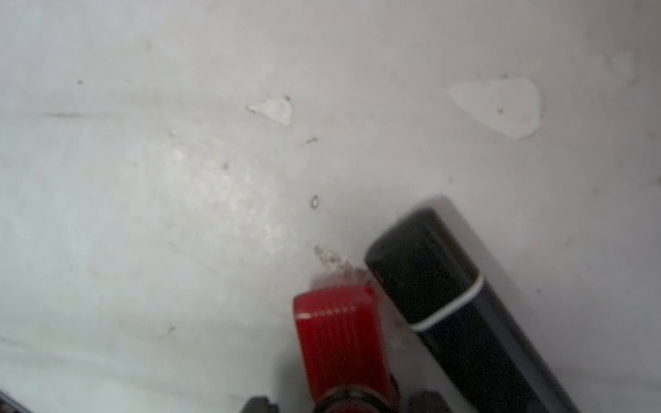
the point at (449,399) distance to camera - 10 cm
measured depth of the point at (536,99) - 8 cm
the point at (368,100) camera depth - 9 cm
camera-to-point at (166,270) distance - 10 cm
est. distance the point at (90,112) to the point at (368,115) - 6 cm
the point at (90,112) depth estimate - 10 cm
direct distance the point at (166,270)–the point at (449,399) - 7 cm
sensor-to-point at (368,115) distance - 9 cm
